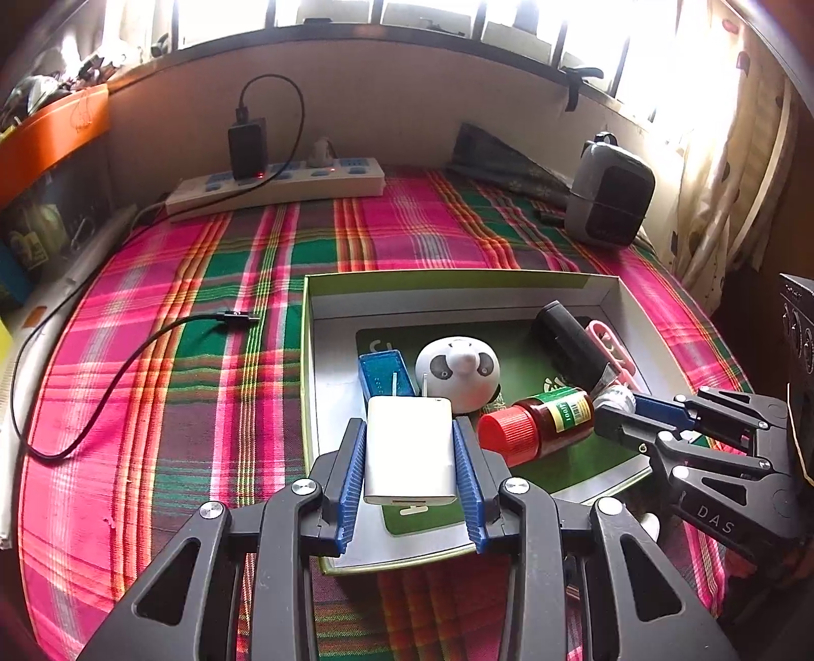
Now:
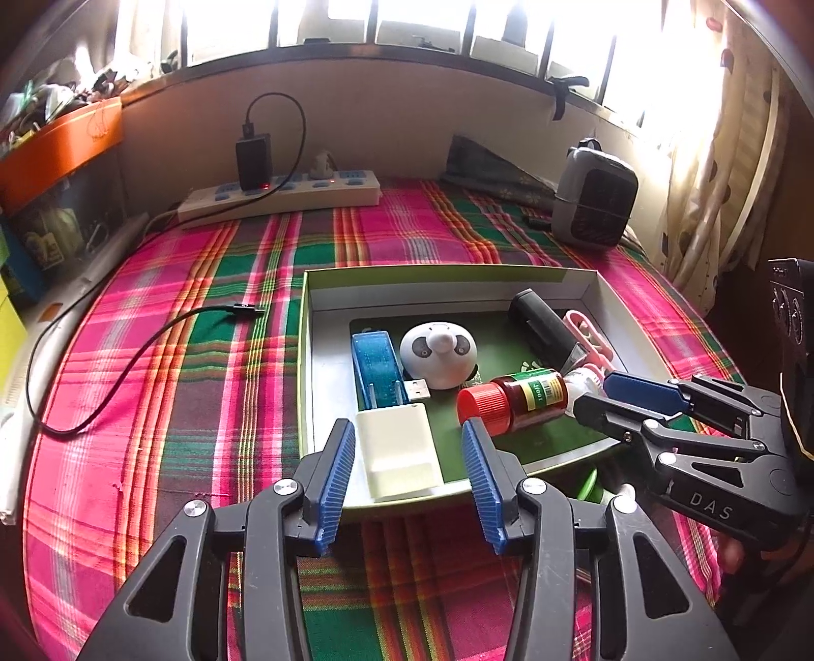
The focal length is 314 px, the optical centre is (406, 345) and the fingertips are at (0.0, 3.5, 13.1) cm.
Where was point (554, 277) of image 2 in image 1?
[575, 283]
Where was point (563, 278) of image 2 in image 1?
[585, 285]
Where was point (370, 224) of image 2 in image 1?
[374, 217]
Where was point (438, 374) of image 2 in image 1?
[459, 397]
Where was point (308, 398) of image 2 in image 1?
[312, 425]
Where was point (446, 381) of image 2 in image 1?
[467, 404]
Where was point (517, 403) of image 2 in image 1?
[546, 429]
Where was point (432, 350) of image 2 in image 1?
[453, 370]
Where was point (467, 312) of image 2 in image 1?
[484, 322]
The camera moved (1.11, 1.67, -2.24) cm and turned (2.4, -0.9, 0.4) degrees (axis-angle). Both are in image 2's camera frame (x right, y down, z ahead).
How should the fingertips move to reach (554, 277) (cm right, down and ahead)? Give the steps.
Match in image 1: (575, 283)
Lens distortion: too large to triangulate
Depth ~ 23.5 cm
Right of the camera ~ 12.2 cm
Down from the camera ~ -5.6 cm
Offset = (right, down, depth) - fingertips = (12.2, -5.6, 23.5) - (0.0, 3.5, 13.1) = (12.2, -9.1, 10.4) cm
Between the fingers? no
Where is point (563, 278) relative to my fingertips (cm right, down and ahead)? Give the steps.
Match in image 1: (585, 285)
Lens distortion: too large to triangulate
Depth ~ 23.8 cm
Right of the camera ~ 13.3 cm
Down from the camera ~ -5.7 cm
Offset = (right, down, depth) - fingertips = (13.3, -5.7, 23.8) - (0.0, 3.5, 13.1) = (13.3, -9.2, 10.7) cm
Between the fingers? no
